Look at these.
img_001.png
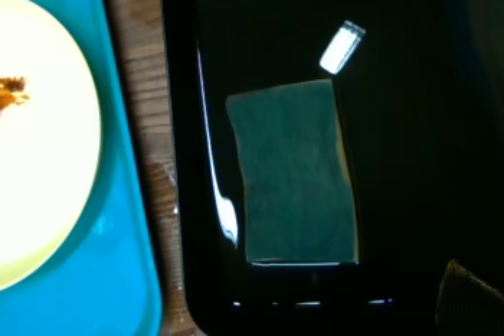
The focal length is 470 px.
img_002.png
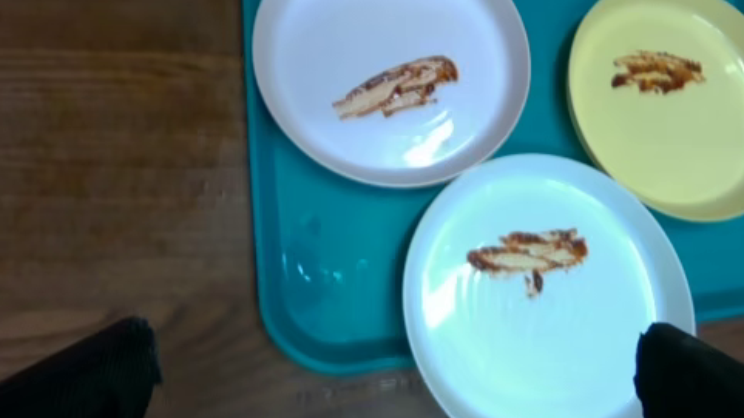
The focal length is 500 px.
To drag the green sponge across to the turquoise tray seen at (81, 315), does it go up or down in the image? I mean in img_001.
Down

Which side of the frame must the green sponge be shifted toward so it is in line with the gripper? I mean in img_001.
Left

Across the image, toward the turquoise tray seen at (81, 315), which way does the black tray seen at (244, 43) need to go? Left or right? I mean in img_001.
Left

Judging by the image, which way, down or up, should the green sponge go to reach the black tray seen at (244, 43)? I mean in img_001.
Up

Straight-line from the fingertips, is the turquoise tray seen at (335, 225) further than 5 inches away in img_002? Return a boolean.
True

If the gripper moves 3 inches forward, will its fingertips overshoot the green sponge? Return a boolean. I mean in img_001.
False

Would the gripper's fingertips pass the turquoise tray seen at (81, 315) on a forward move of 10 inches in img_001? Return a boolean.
True

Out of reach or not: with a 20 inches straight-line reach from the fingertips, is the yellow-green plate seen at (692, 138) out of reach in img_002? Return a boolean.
False

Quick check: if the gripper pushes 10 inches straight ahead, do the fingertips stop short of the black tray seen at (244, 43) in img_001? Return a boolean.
False

